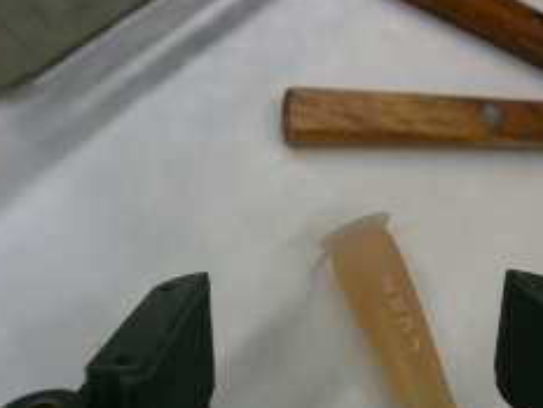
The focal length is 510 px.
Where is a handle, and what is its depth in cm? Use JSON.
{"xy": [342, 118], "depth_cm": 14.6}
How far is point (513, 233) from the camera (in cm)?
15.6
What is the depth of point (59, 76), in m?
0.15
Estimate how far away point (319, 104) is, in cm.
14.7
